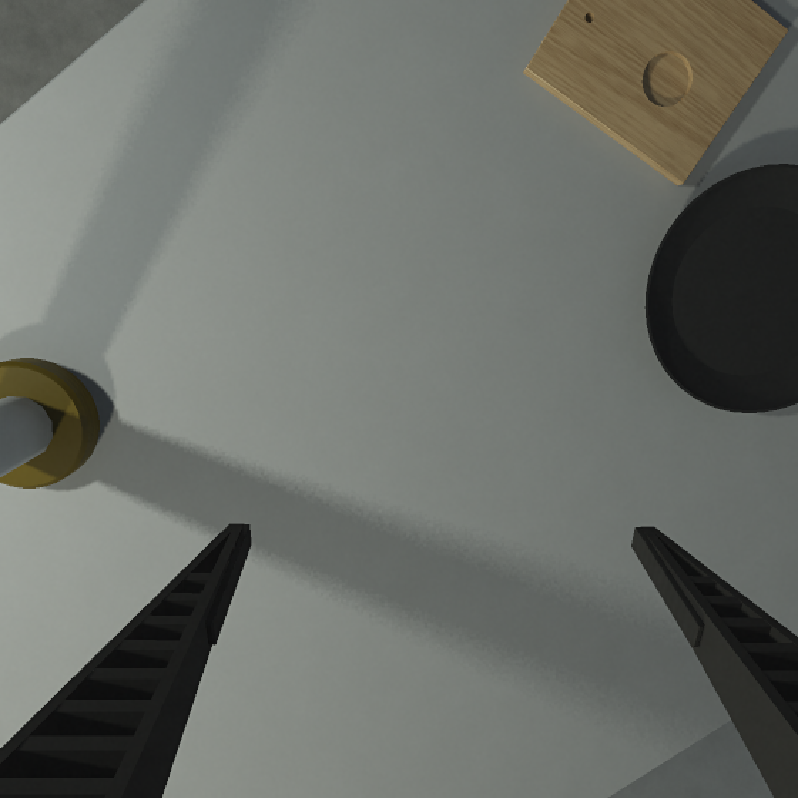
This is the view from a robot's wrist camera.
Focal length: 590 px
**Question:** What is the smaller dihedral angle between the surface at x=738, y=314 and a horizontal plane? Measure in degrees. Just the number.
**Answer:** 0

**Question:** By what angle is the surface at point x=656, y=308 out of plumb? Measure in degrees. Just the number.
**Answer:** 59

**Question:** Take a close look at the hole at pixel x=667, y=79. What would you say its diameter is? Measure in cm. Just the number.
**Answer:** 3.3

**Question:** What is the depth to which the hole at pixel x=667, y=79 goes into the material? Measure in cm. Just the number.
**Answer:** 0.4

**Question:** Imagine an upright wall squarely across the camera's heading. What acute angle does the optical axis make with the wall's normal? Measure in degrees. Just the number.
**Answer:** 77

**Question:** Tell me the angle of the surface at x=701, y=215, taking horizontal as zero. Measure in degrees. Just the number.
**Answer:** 26

